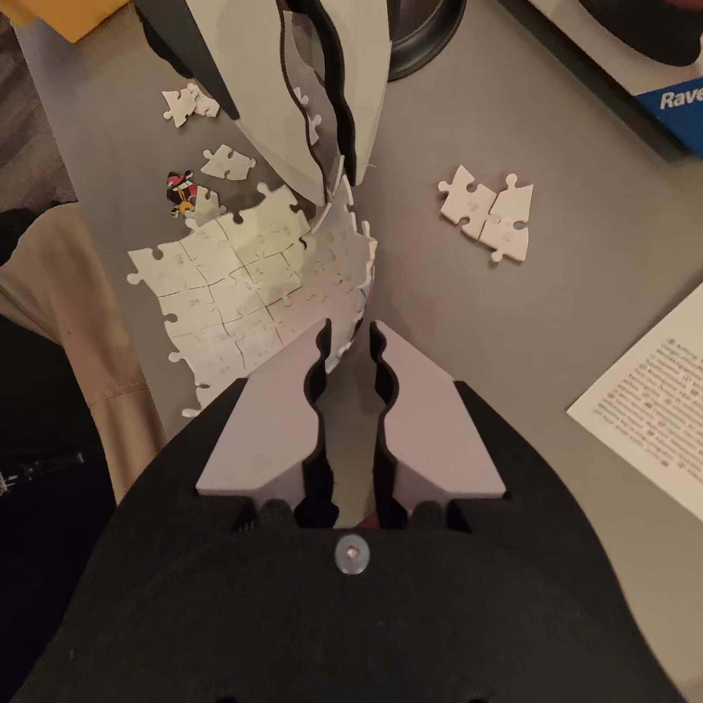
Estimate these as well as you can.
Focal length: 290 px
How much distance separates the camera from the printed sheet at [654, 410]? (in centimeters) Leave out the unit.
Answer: 13.4
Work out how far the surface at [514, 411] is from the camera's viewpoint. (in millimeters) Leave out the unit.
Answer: 150
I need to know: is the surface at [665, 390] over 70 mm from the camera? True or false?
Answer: True
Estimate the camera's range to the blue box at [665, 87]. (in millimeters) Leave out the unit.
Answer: 126
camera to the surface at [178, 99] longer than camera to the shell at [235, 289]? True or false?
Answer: True
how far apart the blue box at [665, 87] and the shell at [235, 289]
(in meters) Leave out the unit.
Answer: 0.225
